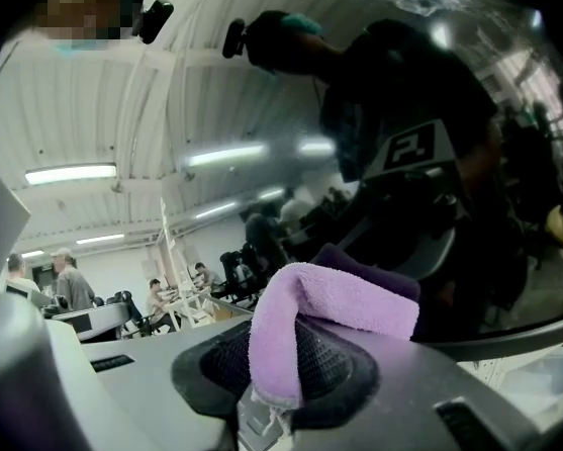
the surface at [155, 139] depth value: 167.2 centimeters
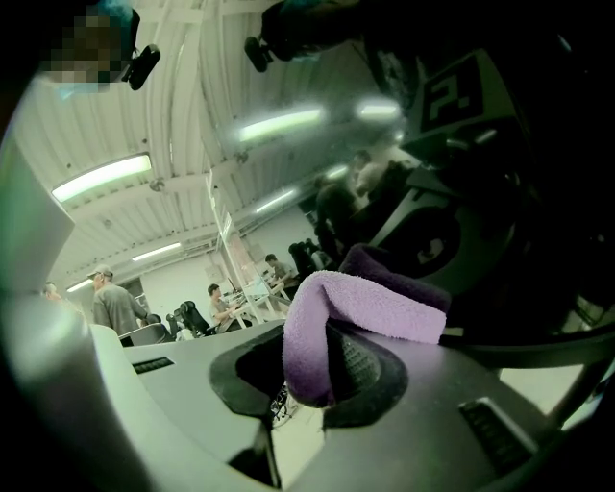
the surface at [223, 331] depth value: 205.0 centimeters
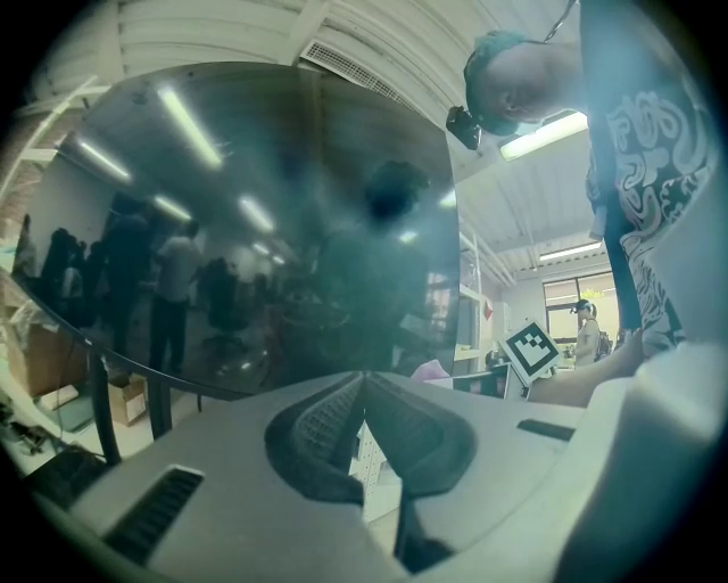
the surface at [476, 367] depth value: 115.6 centimeters
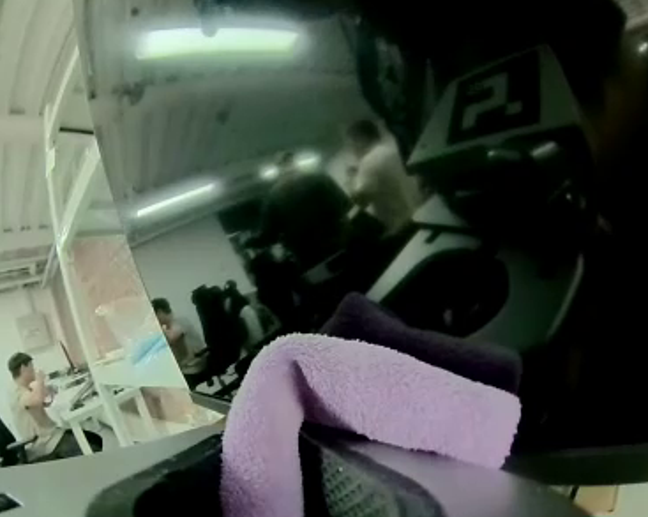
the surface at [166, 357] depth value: 33.6 centimeters
